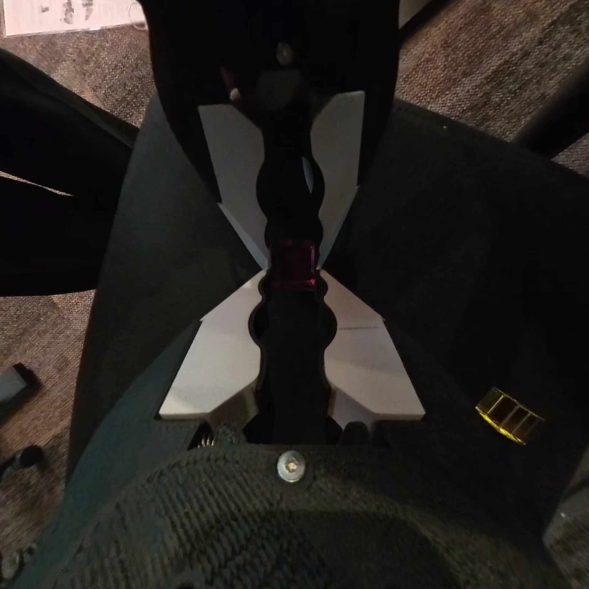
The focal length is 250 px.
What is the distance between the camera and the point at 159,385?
71 millimetres

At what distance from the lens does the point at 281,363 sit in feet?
0.676

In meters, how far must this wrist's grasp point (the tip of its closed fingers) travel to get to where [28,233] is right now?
0.461

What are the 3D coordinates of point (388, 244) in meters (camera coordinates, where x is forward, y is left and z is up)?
(0.181, -0.069, 0.037)

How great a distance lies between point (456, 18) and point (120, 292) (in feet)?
2.858

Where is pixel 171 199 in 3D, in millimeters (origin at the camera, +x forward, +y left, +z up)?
(206, 102, 79)

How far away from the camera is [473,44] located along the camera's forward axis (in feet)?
1.822

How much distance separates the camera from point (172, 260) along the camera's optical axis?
21.1 cm

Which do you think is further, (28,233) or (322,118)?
(28,233)

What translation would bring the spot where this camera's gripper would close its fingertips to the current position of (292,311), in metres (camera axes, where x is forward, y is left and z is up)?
(0.046, 0.001, -0.028)

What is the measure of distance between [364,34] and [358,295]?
0.460ft

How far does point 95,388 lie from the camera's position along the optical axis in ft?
0.779

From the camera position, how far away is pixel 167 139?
0.202 m

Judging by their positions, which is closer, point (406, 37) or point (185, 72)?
point (185, 72)

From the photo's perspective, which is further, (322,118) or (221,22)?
(322,118)

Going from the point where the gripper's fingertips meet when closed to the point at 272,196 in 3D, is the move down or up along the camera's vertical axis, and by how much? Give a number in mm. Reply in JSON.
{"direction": "up", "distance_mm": 61}

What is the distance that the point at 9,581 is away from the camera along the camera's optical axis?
0.427 m

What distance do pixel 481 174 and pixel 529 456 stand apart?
0.227 metres

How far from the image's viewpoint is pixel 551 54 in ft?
1.773

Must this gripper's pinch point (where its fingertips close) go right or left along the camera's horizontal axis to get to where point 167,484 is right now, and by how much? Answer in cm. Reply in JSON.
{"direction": "left", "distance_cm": 2.4}

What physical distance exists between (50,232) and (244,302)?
0.482m

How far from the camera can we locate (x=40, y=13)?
0.658m

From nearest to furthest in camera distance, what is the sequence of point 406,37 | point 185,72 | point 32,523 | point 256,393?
1. point 256,393
2. point 185,72
3. point 406,37
4. point 32,523

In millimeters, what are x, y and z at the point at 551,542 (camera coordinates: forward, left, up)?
(640, -665, -641)

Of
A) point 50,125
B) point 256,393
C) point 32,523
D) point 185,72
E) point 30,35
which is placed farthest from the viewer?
point 32,523

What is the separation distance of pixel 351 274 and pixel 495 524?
0.154 metres

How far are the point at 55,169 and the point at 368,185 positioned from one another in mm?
485
